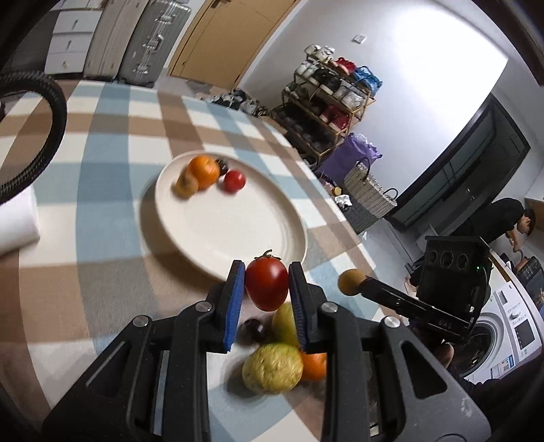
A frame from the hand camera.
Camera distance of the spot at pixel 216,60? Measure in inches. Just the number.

81.4

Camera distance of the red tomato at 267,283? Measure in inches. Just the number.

4.6

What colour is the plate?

White or cream

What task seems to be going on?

The gripper seems to be moving small fruit or vegetables between the plate and the pile on the table.

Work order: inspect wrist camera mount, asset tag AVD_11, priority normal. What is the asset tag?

The asset tag is AVD_11.

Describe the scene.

A gripper with dark blue fingers holds a small red item above a table with a checked, patterned cover. A round plate with a few small produce items sits on the table, and more produce lies near the gripper. Behind the table are a rack of shoes, a bag on the floor and a front-loading washing machine.

